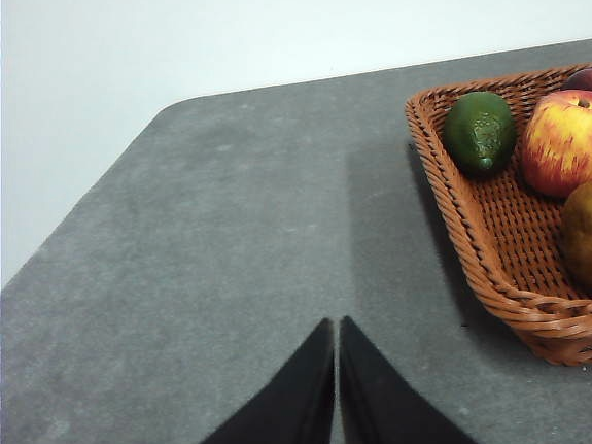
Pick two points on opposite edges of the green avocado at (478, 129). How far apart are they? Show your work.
True size ≈ 6.7 cm
Edges: (458, 99), (503, 167)
Size in pixels = √((503 - 458)² + (167 - 99)²) = 82 px
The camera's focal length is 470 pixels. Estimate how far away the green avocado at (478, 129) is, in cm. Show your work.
Distance from the camera = focal length × true size / size in pixels = 470 × 6.7 / 82 = 38.4 cm
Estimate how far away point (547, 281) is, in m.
0.275
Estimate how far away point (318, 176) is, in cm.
44.4
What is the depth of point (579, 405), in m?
0.219
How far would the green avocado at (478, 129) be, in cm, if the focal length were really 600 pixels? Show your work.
Distance from the camera = focal length × true size / size in pixels = 600 × 6.7 / 82 = 49.0 cm
